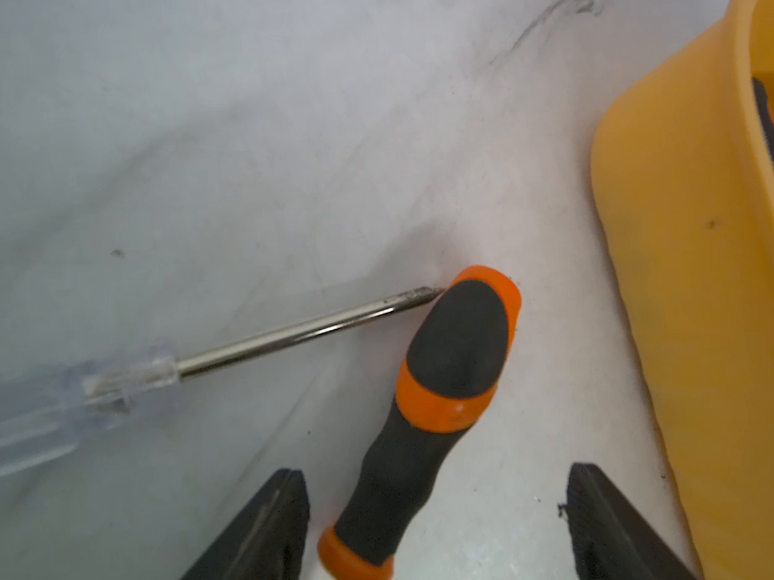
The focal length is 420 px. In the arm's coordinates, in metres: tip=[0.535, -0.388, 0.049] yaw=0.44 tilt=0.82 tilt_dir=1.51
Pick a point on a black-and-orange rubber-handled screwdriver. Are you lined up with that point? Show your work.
Black-and-orange rubber-handled screwdriver: pixel (428, 407)
Spot straight below the gripper: (420, 480)
Gap right in the picture ≈ 0.001 m
Gap up in the picture ≈ 0.015 m
Picture right, in the arm's axes = (cos(yaw), sin(yaw)) = (cos(0.44), sin(0.44)) = (0.905, 0.426)
Picture up, in the arm's axes = (-sin(yaw), cos(yaw)) = (-0.426, 0.905)
Move = gap right * picture right + gap up * picture up = 0.001 * (0.905, 0.426) + 0.015 * (-0.426, 0.905) = (-0.005, 0.014) m
Target = tip + move = (0.535, -0.388) + (-0.005, 0.014) = (0.530, -0.374) m
Length of the move = sqrt((-0.005)^2 + 0.014^2) = 0.015 m
Lined up (within 0.02 m)? 0.015 < 0.02, so yes
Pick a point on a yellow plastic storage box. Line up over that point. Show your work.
Yellow plastic storage box: pixel (678, 259)
Spot straight below the gripper: (420, 480)
Gap right in the picture ≈ 0.084 m
Gap up in the picture ≈ 0.053 m
Picture right, in the arm's axes = (cos(yaw), sin(yaw)) = (cos(0.44), sin(0.44)) = (0.905, 0.426)
Picture up, in the arm's axes = (-sin(yaw), cos(yaw)) = (-0.426, 0.905)
Move = gap right * picture right + gap up * picture up = 0.084 * (0.905, 0.426) + 0.053 * (-0.426, 0.905) = (0.053, 0.084) m
Target = tip + move = (0.535, -0.388) + (0.053, 0.084) = (0.588, -0.304) m
Length of the move = sqrt(0.053^2 + 0.084^2) = 0.099 m
Already lined up (within 0.02 m)? 0.099 >= 0.02, so no
